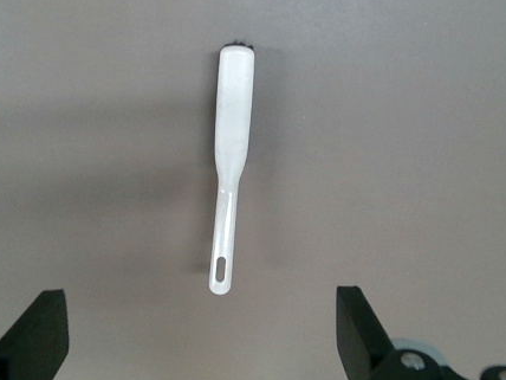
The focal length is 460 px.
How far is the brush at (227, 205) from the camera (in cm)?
51.0
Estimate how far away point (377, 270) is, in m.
0.589
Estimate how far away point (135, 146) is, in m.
0.569
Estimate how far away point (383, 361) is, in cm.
11.1
